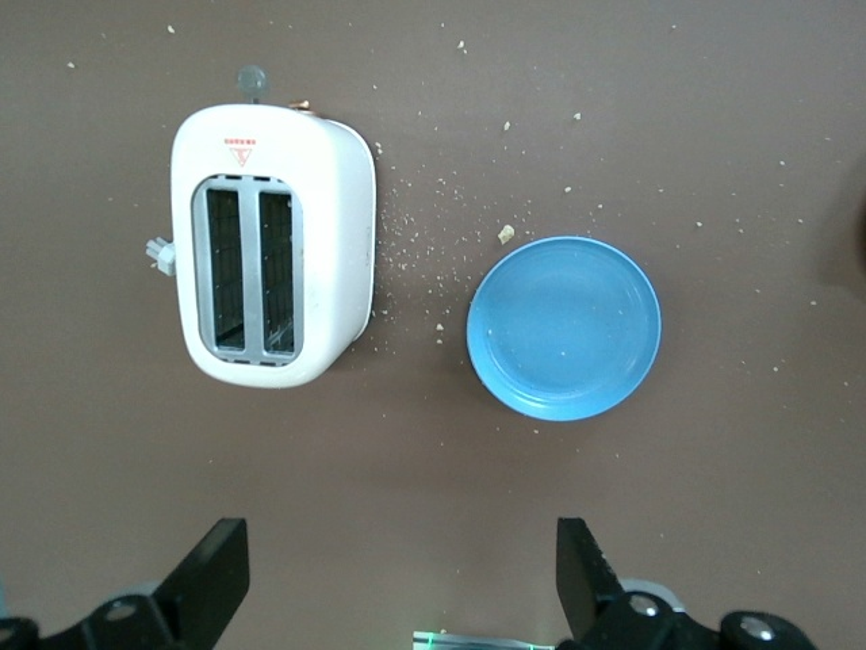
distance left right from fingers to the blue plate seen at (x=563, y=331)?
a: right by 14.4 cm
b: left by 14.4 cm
a
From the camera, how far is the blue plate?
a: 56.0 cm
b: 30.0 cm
a
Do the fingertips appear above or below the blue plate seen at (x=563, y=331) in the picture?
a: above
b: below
b
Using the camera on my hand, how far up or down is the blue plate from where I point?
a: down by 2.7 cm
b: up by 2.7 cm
b
